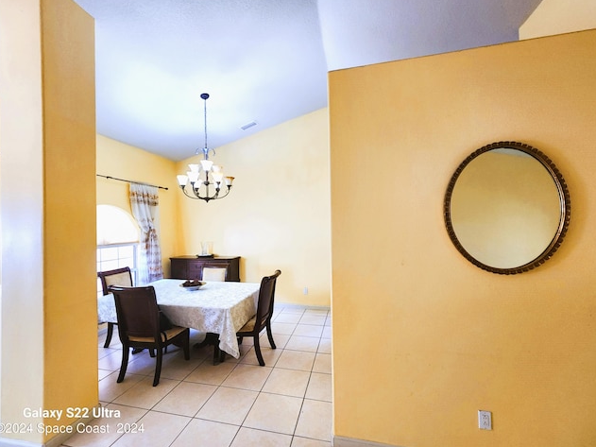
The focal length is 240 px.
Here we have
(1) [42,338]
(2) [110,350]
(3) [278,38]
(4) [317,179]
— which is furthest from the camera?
(4) [317,179]

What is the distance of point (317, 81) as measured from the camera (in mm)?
3336

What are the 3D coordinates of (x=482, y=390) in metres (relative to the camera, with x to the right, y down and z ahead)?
(1.07, 0.97, 1.44)

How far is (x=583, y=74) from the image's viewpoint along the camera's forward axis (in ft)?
4.31

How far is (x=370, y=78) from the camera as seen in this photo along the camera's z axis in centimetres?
155

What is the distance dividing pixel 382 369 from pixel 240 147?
427 centimetres

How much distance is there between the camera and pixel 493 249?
54.5 inches

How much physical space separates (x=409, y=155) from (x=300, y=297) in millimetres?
3486

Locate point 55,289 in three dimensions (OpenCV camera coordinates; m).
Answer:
(-1.65, 0.45, 1.65)

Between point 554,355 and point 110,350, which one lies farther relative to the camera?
point 110,350

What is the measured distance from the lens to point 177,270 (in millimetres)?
4549

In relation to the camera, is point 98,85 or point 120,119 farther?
point 120,119

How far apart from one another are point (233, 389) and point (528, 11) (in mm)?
3828

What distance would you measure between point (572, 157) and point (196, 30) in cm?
288

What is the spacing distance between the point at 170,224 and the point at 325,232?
9.90 ft

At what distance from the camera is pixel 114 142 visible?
3648mm

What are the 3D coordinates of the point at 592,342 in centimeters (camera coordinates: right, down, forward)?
(157, 63, 131)

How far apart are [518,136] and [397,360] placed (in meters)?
1.48

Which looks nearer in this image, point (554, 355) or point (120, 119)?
point (554, 355)

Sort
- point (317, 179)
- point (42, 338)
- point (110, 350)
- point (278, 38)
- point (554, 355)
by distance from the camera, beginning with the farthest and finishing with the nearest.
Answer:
point (317, 179) > point (110, 350) > point (278, 38) > point (42, 338) > point (554, 355)

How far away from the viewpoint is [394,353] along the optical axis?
1.53m

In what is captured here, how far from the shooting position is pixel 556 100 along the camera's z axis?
4.39 ft

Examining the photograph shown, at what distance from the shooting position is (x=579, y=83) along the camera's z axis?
4.32ft
